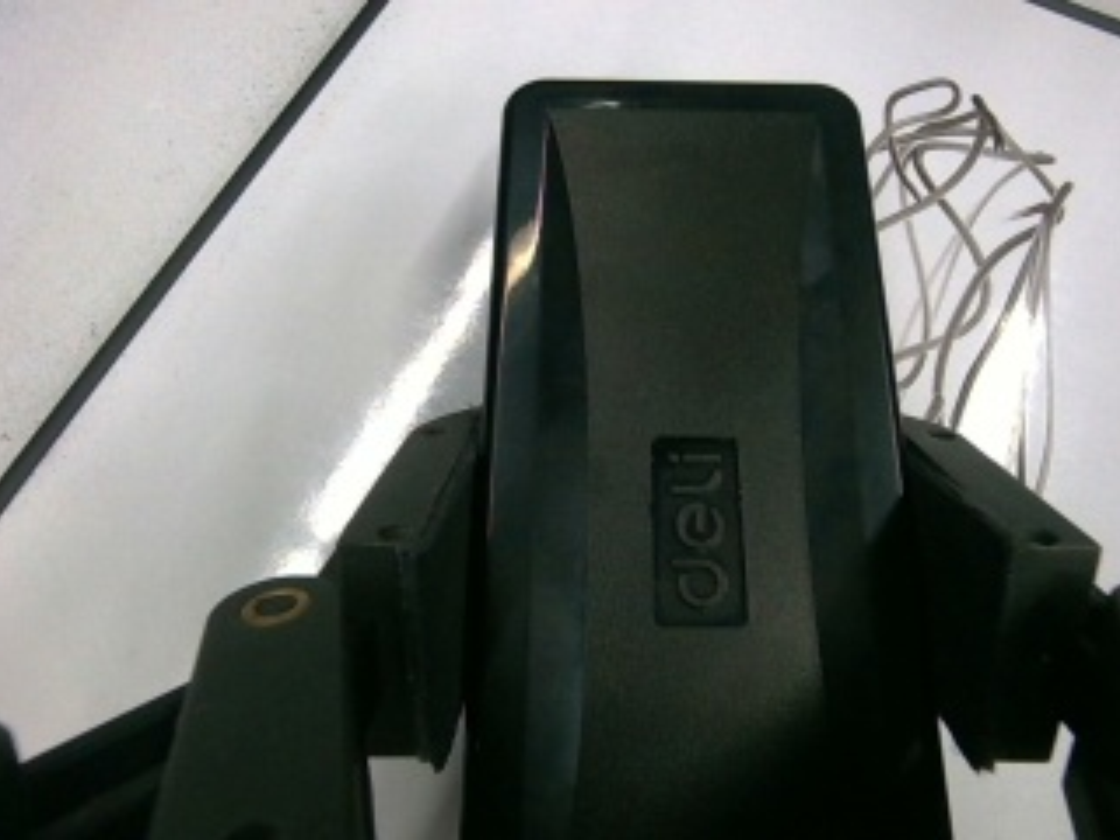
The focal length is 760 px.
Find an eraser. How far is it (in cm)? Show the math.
Position in the image: (684, 456)
Endpoints: (488, 458), (897, 458)
Apparent span = 897 - 488 = 409 px
True span ≈ 4.3 cm
Depth = focal length × true span / apparent span = 760 × 4.3 / 409 = 8.0 cm
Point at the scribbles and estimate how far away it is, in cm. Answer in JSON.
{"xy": [964, 264], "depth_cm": 13.1}
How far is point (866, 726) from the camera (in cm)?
7.3
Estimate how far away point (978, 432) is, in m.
0.121
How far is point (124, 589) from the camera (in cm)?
11.0
